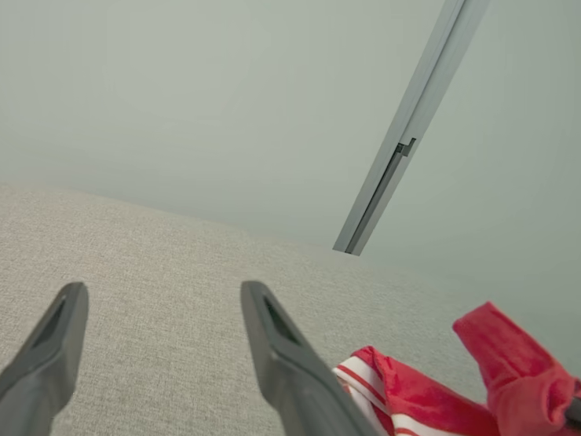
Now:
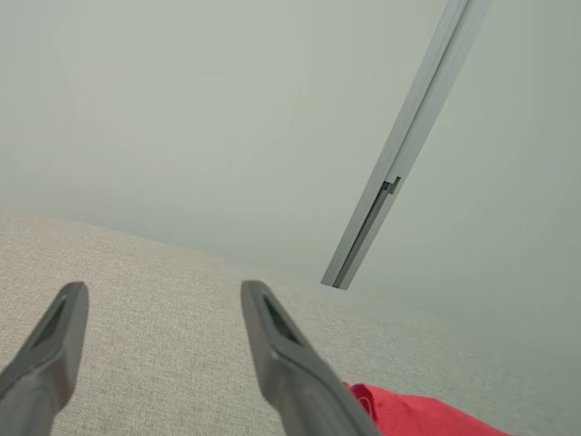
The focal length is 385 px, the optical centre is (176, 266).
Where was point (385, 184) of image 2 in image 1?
[400, 146]
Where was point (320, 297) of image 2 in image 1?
[336, 263]
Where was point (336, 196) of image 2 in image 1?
[348, 160]
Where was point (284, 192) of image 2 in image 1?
[294, 157]
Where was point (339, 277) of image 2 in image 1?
[354, 239]
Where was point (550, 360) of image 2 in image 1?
[572, 323]
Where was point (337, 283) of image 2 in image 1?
[351, 245]
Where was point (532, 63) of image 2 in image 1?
[556, 13]
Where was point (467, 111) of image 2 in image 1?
[487, 66]
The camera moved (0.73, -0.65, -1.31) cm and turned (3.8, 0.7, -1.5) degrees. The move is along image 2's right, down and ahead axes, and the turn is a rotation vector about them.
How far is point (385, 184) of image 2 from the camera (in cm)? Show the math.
Same point in image 1: (400, 146)
Lens distortion: small
Corrected for the turn = (400, 146) rotated by (-3.8, -0.7, 1.5) degrees = (393, 180)
Shift in x = 393 - 385 = 8 px, too small to triangulate
Depth ≈ 75.0 cm
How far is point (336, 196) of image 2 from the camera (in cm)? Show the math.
Same point in image 1: (348, 160)
Lens distortion: small
Corrected for the turn = (348, 160) rotated by (-3.8, -0.7, 1.5) degrees = (342, 192)
Shift in x = 342 - 336 = 6 px, too small to triangulate
Depth ≈ 75.3 cm
